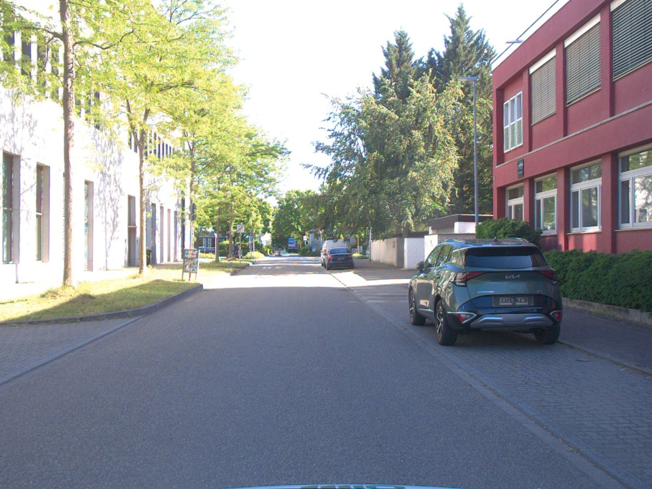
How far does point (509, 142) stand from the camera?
83.3ft

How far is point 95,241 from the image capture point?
109 feet

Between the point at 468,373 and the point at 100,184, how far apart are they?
2969cm

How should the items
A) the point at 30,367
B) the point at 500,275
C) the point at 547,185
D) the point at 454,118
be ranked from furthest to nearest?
the point at 454,118, the point at 547,185, the point at 500,275, the point at 30,367

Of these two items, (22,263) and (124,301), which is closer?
(124,301)

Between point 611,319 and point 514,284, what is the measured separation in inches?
163

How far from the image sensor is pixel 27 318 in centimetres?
1294

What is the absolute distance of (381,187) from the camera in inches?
1565

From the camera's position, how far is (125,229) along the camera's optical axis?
129 feet

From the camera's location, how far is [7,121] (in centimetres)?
2294

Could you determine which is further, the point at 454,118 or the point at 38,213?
the point at 454,118

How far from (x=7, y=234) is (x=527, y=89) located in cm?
1949

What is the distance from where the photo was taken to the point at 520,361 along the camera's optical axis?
8862mm

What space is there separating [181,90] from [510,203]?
13.2 metres

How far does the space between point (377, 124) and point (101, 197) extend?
58.3 ft

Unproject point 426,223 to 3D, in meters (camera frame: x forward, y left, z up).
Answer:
(45.28, -6.89, 1.40)

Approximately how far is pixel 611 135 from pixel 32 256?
20530 millimetres

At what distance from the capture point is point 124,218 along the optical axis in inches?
1529

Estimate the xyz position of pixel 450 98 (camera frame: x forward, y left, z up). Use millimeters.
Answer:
(39367, -7414, 8308)

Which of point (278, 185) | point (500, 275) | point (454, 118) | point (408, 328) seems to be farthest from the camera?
point (278, 185)

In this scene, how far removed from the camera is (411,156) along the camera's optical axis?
131 feet

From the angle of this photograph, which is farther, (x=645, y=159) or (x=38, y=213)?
(x=38, y=213)

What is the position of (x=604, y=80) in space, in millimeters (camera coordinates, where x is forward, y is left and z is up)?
(17610, -7436, 4157)
